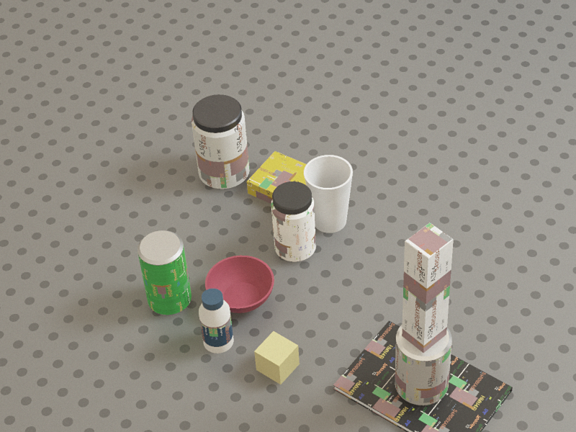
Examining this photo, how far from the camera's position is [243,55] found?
2284mm

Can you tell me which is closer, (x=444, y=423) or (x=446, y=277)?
(x=446, y=277)

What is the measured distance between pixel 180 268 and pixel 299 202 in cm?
19.9

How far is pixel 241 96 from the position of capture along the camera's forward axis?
7.244 ft

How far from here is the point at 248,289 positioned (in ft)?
6.24

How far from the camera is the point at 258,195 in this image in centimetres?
203.1

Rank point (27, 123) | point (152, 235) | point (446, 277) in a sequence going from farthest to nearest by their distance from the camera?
point (27, 123), point (152, 235), point (446, 277)

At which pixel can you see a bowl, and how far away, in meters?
(242, 282), 1.912 meters

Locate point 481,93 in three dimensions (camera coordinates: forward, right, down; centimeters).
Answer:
(218.2, 33.3, -21.0)

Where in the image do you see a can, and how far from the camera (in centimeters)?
(164, 272), 180.5 centimeters

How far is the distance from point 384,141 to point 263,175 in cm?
22.4

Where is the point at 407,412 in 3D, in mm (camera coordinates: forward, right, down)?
(1731, 163, 269)

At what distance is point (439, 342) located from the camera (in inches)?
65.89

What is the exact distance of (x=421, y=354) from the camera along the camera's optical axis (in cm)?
166.1

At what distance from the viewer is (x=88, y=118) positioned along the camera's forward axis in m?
2.19

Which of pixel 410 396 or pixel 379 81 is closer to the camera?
pixel 410 396

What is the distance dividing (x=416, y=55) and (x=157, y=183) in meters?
0.54

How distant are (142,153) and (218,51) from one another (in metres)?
0.28

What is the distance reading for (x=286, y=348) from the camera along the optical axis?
177.3 centimetres
